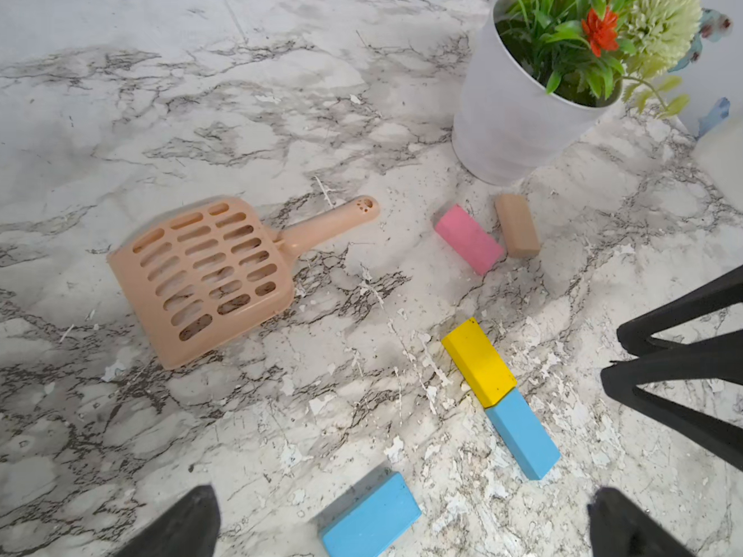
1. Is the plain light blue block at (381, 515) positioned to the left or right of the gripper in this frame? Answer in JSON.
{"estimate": "left"}
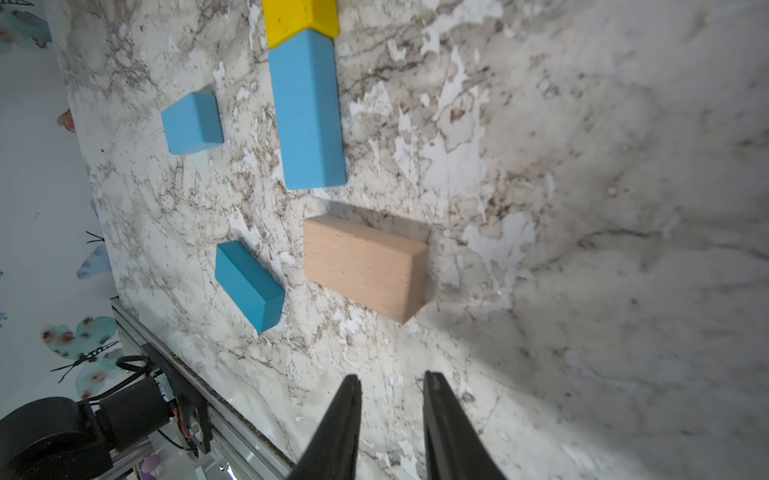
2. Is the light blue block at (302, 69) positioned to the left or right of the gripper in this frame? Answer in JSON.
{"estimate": "left"}
